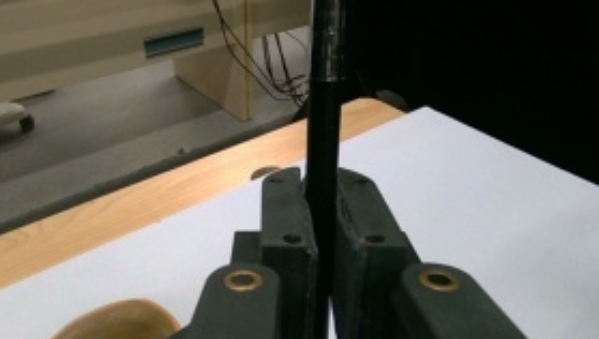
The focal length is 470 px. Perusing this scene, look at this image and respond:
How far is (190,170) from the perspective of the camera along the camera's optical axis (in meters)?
0.54

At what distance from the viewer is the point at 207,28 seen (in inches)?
62.55

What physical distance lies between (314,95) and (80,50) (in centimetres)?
144.9

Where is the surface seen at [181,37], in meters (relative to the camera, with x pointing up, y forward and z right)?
(0.440, 1.539, -0.395)

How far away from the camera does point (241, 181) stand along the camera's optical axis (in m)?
0.53

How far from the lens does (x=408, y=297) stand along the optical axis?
0.07m

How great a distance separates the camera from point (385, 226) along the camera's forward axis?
85 mm

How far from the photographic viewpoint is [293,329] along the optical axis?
0.263 feet

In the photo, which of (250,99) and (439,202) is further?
(250,99)

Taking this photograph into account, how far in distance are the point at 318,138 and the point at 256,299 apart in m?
0.04

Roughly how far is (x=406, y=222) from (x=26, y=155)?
5.184 ft

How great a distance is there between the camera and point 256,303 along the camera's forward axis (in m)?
0.07

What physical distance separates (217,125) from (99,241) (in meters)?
1.42

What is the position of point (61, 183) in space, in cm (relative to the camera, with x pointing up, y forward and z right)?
(-4.6, 147.5, -78.3)

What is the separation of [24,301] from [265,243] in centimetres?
35.5

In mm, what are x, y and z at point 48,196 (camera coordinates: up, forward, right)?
(-85, 1418, -796)

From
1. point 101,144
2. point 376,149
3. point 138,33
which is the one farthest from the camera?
point 101,144

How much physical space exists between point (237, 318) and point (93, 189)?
1542 mm

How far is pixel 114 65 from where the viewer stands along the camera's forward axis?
1.43 m

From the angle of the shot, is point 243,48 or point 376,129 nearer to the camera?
point 376,129

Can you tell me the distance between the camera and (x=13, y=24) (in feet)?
3.91

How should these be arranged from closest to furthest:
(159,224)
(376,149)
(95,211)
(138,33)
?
(159,224) → (95,211) → (376,149) → (138,33)

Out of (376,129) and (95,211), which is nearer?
(95,211)
